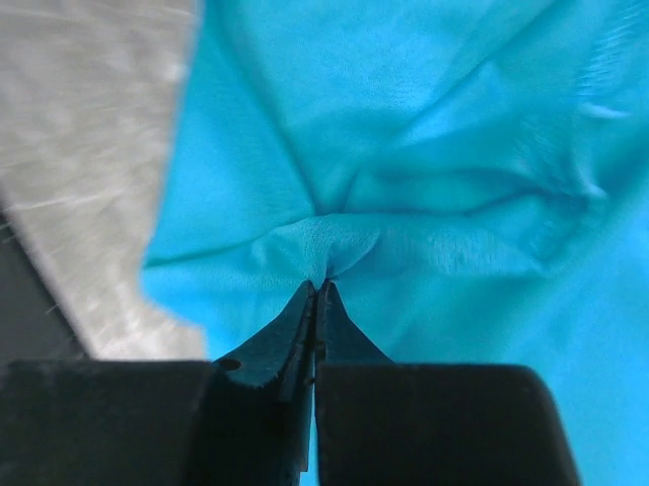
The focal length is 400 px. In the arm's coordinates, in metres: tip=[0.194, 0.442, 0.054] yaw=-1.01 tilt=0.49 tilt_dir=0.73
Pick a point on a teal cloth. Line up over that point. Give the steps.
Teal cloth: pixel (438, 156)
Going straight down, the gripper lands at: (323, 270)
Error right in the image: about 0.043 m
Error up in the image: about 0.046 m
Image right, in the arm's axes = (cos(yaw), sin(yaw)) = (cos(-1.01), sin(-1.01)) = (0.532, -0.847)
Image up, in the arm's axes = (-sin(yaw), cos(yaw)) = (0.847, 0.532)
Move = error right * image right + error up * image up = 0.043 * (0.532, -0.847) + 0.046 * (0.847, 0.532) = (0.062, -0.012) m
Goal = tip + move = (0.194, 0.442) + (0.062, -0.012) = (0.256, 0.430) m
Length of the move = sqrt(0.062^2 + (-0.012)^2) = 0.063 m
Lined up before moving (within 0.02 m)? 0.063 >= 0.02, so no
